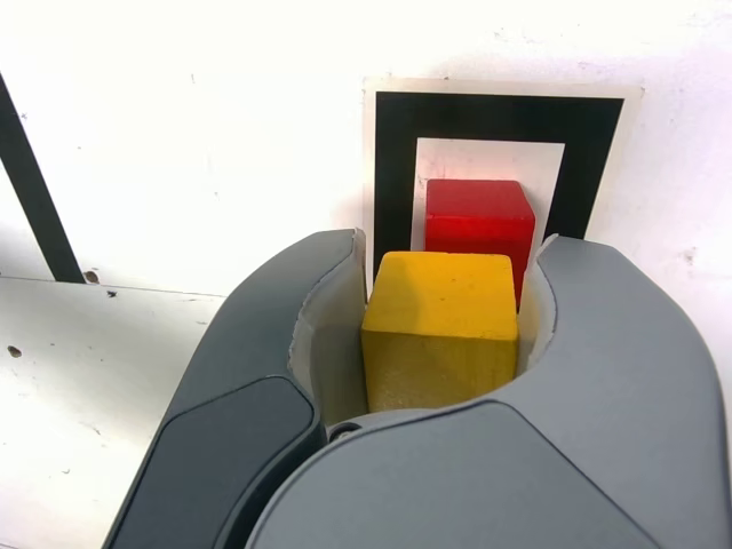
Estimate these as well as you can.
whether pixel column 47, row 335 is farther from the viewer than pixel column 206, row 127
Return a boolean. True
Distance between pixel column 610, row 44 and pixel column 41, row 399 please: It comes to 16.0 inches.
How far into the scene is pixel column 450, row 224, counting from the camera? Somewhere near 6.6 inches.
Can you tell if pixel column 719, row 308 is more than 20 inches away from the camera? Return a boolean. False
